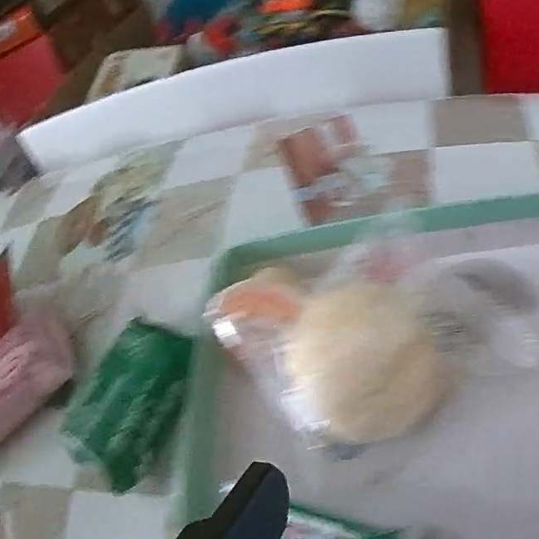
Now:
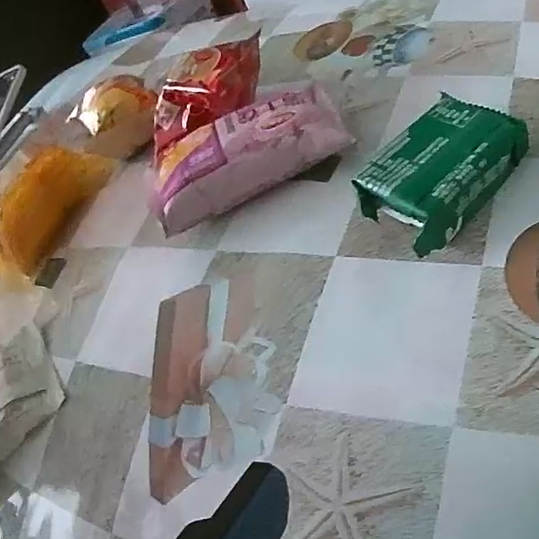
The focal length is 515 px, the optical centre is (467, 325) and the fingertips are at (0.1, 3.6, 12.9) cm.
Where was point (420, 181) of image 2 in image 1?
[102, 431]
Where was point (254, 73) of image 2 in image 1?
[7, 296]
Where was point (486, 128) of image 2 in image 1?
[155, 359]
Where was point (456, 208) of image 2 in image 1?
[135, 451]
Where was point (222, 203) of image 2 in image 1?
out of view
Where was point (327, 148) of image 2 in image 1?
[54, 383]
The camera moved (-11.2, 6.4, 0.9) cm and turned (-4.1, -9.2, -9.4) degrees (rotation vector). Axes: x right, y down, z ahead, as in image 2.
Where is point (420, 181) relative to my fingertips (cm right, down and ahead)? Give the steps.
Same point in image 1: (102, 431)
Lens distortion: too large to triangulate
Depth: about 19.0 cm
Right of the camera: about -1.8 cm
Down from the camera: about -5.5 cm
Offset = (right, down, depth) - fingertips = (-1.8, -5.5, 19.0) - (0.1, 3.6, 12.9) = (-1.9, -9.1, 6.1) cm
Would closing now pinch that exact spot? no
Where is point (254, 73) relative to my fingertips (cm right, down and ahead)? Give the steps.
Same point in image 1: (7, 296)
Lens distortion: too large to triangulate
Depth: about 24.4 cm
Right of the camera: about -11.9 cm
Down from the camera: about -14.1 cm
Offset = (right, down, depth) - fingertips = (-11.9, -14.1, 24.4) - (0.1, 3.6, 12.9) = (-12.0, -17.7, 11.5) cm
Would closing now pinch that exact spot? no
